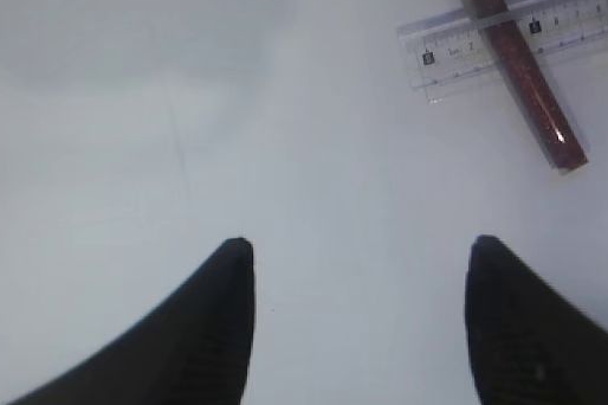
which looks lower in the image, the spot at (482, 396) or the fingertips the spot at (482, 396)
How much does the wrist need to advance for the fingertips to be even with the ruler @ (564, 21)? 6.6 inches
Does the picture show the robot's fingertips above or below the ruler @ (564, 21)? below
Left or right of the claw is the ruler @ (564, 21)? right
